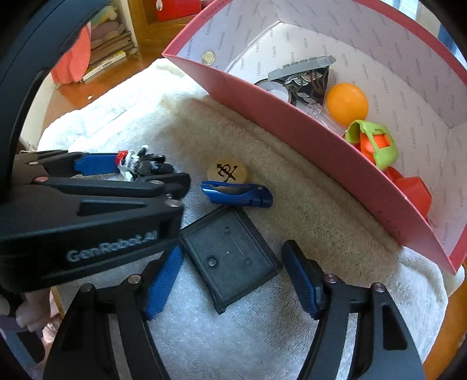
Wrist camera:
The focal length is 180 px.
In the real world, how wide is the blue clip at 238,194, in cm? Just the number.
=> 1.6
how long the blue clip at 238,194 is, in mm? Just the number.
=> 47
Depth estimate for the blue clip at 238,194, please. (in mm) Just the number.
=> 117
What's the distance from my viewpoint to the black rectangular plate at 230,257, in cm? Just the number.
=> 11.0
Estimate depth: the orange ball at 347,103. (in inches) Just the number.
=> 4.2
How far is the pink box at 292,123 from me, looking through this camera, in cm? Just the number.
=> 9.1
